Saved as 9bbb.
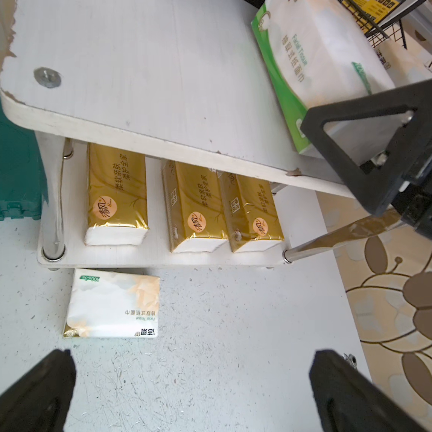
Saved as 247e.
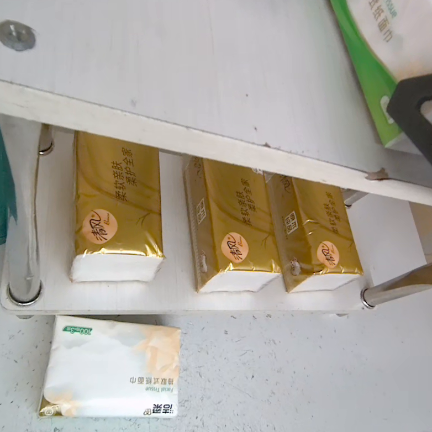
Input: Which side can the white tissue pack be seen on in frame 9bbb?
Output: left
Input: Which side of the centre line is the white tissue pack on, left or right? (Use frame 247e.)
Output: left
